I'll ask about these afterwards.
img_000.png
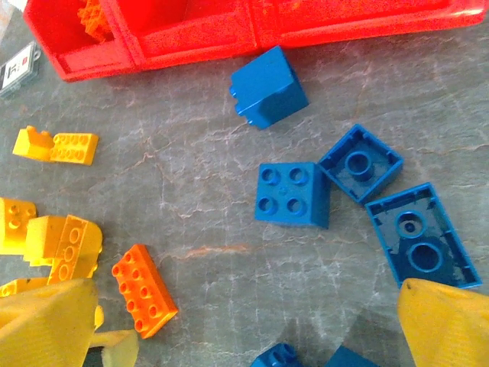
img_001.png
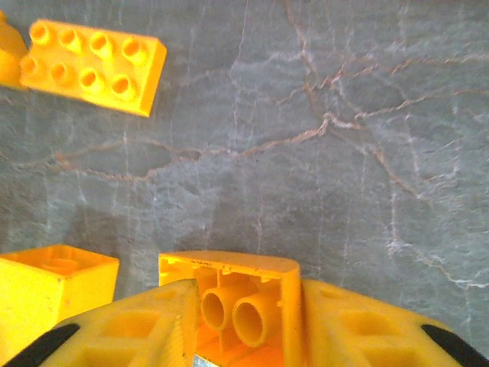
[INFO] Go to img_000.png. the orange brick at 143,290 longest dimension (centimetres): 6.3
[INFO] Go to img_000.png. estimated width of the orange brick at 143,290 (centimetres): 3.3
